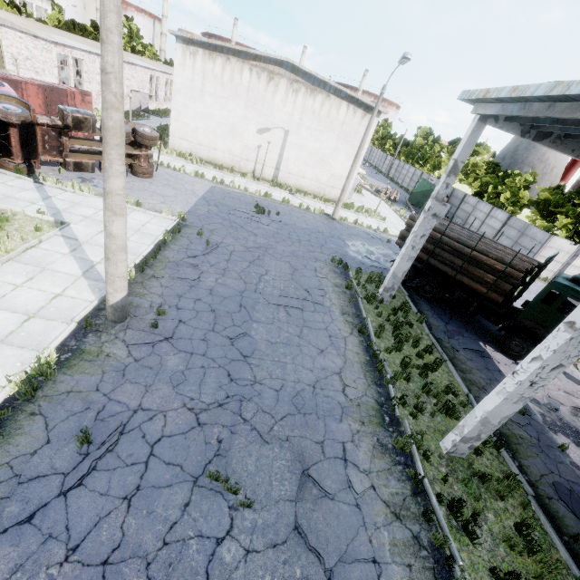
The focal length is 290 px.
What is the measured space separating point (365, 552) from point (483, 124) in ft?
40.2

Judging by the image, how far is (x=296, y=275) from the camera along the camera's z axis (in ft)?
43.4

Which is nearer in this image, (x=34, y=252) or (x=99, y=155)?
(x=34, y=252)

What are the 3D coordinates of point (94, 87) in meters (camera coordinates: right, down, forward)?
(-19.24, -19.95, 28.56)

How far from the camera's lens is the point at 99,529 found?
177 inches

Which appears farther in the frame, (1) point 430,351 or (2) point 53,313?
(1) point 430,351

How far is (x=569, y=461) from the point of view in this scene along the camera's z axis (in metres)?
8.64

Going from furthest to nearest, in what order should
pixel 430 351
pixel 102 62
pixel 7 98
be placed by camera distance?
pixel 7 98, pixel 430 351, pixel 102 62

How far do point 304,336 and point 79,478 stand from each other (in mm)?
6563

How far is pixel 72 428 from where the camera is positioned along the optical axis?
217 inches

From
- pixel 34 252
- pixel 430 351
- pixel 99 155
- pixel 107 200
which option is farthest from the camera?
pixel 99 155

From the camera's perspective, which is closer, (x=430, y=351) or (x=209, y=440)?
(x=209, y=440)

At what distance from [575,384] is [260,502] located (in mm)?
14724

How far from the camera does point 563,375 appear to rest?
12.7 m

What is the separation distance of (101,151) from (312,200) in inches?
615

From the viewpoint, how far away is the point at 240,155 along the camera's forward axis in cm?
2530

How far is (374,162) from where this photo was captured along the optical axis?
73250mm

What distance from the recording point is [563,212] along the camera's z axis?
2652 cm

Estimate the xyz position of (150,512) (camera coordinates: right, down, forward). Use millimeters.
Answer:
(-2329, 3725, 4855)

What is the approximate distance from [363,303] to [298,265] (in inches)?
143

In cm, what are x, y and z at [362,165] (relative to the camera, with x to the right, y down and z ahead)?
(1646, -2847, 6625)

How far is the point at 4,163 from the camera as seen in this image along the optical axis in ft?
43.4

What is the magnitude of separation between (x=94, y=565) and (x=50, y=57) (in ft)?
108
